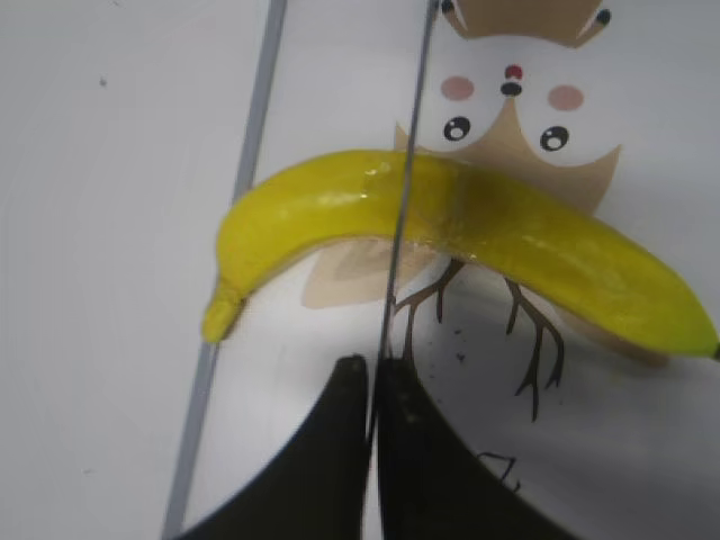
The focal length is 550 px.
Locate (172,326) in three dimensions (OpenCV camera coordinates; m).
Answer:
(-0.079, 0.030, 0.229)

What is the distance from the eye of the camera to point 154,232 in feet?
0.77

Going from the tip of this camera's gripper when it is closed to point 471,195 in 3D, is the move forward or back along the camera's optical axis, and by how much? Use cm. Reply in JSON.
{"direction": "forward", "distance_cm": 6.6}

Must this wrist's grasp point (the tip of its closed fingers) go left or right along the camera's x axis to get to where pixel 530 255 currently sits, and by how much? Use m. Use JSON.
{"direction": "right", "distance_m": 0.052}

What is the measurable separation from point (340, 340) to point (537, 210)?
9.0 cm

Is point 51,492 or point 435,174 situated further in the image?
point 51,492

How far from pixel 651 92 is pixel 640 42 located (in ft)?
0.07

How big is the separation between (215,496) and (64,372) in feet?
0.27

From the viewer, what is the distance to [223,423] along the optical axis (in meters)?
0.22

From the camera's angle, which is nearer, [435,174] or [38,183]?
[435,174]

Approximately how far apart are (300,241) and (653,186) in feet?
0.43

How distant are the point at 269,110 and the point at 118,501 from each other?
172mm

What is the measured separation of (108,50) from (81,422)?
15.9cm

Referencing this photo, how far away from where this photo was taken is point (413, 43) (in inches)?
8.77

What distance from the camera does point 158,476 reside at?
0.23 metres

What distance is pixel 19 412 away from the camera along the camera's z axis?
0.776 ft

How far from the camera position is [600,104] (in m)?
0.21

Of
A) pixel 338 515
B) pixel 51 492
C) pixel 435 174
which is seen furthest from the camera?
pixel 51 492

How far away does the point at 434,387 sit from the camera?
21.4 cm

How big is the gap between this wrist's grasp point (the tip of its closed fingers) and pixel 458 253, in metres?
0.08

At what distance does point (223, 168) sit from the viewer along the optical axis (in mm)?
230

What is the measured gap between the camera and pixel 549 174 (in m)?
0.21

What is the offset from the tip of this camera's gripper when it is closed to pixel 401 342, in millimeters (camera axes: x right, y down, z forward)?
(12, 2, 96)

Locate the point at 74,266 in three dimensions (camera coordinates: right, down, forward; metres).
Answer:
(-0.123, 0.005, 0.238)

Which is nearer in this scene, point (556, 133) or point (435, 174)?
point (435, 174)

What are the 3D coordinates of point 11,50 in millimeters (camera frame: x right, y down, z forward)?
(-157, -91, 248)

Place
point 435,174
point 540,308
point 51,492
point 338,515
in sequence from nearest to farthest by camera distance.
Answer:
point 338,515, point 435,174, point 540,308, point 51,492
